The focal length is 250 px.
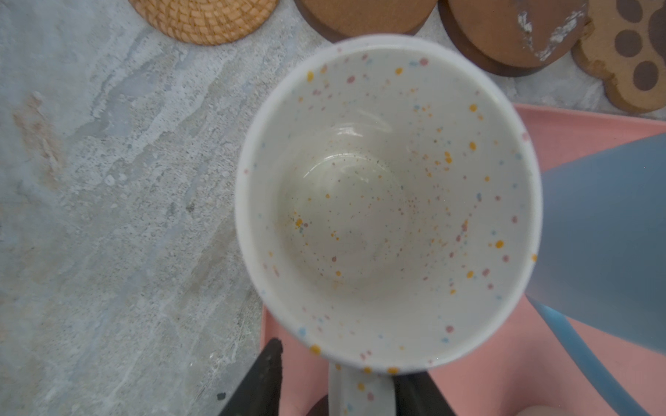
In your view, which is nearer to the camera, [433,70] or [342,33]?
[433,70]

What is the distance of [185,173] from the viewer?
0.158 meters

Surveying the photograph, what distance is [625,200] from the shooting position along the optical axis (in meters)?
0.082

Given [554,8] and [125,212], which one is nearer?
[125,212]

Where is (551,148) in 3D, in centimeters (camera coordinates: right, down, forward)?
(15.7, -4.0, 17.7)

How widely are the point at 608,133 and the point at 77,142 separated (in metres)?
0.362

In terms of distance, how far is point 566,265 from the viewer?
0.334ft

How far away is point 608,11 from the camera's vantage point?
18.7cm

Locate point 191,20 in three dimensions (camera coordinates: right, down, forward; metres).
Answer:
(-0.091, -0.112, 0.158)

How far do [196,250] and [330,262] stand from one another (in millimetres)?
85

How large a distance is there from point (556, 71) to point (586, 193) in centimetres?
14.7

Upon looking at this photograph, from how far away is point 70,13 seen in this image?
0.157 metres

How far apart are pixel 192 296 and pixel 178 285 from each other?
1.1cm

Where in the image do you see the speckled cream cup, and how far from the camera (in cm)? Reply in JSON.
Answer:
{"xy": [386, 197], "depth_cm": 15.7}

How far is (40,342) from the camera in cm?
14.5

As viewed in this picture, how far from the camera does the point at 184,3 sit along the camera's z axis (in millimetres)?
159

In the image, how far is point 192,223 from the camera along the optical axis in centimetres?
15.6

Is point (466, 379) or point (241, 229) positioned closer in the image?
point (241, 229)
